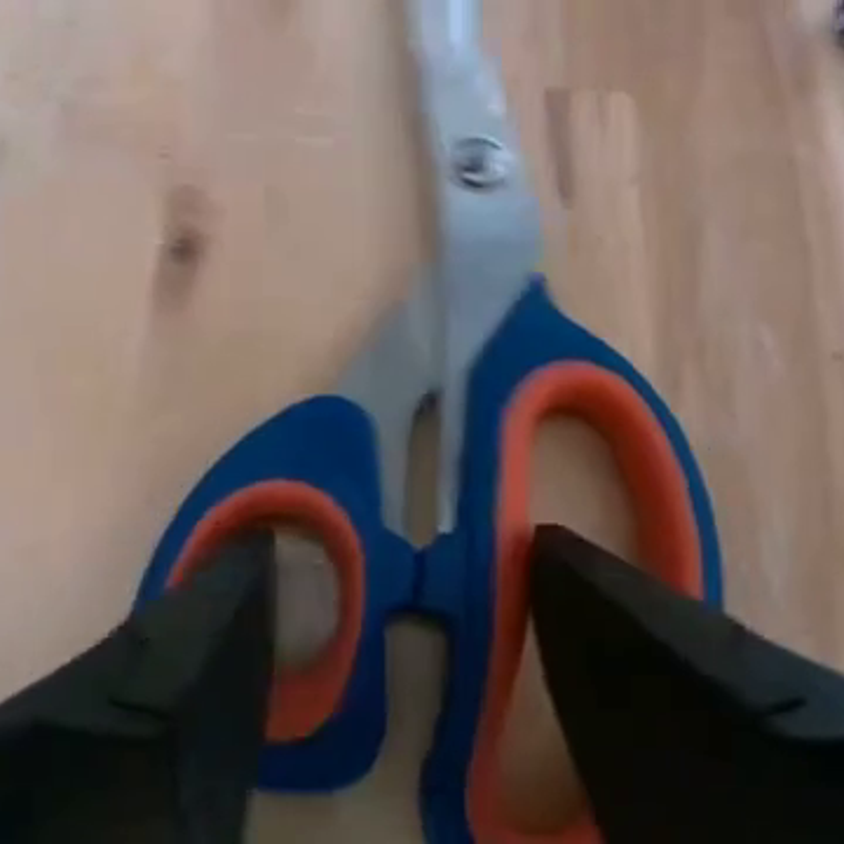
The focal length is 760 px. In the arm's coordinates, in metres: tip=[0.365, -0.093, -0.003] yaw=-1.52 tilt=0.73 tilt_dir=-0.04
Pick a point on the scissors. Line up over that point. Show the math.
Scissors: pixel (463, 402)
Going straight down, the gripper lands at: (409, 561)
Gap right in the image ≈ 0.009 m
Gap up in the image ≈ 0.024 m
Image right, in the arm's axes = (cos(yaw), sin(yaw)) = (cos(-1.52), sin(-1.52)) = (0.051, -0.999)
Image up, in the arm's axes = (-sin(yaw), cos(yaw)) = (0.999, 0.051)
Move = gap right × image right + gap up × image up = 0.009 × (0.051, -0.999) + 0.024 × (0.999, 0.051) = (0.024, -0.008) m
Target = tip + move = (0.365, -0.093) + (0.024, -0.008) = (0.389, -0.101) m
Length of the move = √(0.024² + (-0.008)²) = 0.025 m
Lined up to begin with (within 0.02 m)? 0.025 ≥ 0.02, so no
